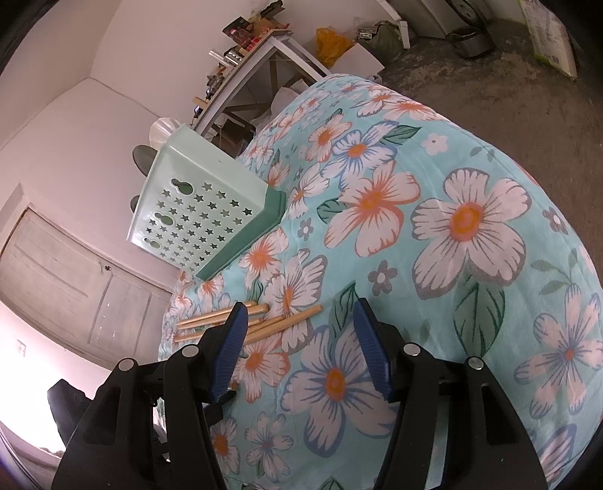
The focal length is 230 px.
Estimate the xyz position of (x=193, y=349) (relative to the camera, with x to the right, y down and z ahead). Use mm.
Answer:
(-39, 37, 74)

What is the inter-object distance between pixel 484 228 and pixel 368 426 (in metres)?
0.103

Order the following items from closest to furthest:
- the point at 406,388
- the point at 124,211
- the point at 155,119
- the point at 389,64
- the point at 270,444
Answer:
the point at 406,388 < the point at 270,444 < the point at 389,64 < the point at 124,211 < the point at 155,119

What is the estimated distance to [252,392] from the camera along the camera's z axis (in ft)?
0.473

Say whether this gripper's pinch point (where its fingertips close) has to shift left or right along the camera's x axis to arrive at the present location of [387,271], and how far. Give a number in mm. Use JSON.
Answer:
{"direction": "right", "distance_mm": 45}

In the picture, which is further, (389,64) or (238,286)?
(389,64)

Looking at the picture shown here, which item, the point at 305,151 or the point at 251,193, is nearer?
the point at 251,193

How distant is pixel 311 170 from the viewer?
0.229 metres

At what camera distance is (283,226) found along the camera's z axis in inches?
8.55

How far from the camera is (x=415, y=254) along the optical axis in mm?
105

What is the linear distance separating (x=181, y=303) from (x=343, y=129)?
0.358m

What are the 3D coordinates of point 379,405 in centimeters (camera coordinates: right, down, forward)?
(3.5, 6.9, 8.0)

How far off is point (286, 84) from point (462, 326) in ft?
6.836

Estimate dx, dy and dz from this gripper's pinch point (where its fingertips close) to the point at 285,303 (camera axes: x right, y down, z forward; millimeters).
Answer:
(-11, 4, 39)

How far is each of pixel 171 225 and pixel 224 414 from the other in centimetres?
21.6

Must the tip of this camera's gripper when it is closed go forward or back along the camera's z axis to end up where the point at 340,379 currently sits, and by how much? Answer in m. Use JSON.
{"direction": "back", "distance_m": 0.027}

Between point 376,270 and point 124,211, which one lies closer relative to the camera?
point 376,270

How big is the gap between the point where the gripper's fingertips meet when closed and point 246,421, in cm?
9.7

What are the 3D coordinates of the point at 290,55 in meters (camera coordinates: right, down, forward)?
(-0.034, -0.829, 0.740)

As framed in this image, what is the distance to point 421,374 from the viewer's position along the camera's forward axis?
0.206 feet

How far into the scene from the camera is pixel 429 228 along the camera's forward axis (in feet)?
0.344

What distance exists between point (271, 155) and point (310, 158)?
12.7cm

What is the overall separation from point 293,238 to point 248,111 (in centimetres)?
226.3

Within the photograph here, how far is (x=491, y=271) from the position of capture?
7.1cm

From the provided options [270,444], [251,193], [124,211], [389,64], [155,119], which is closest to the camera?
[270,444]

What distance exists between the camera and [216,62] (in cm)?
161.0

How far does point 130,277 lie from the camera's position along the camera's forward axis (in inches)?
63.87
